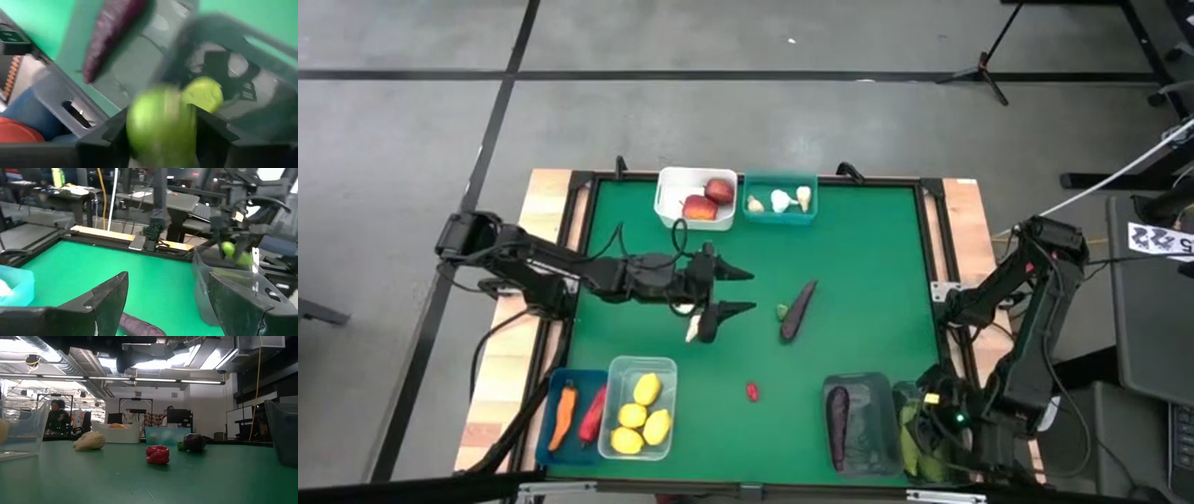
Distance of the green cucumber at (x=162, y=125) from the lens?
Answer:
approximately 3 inches
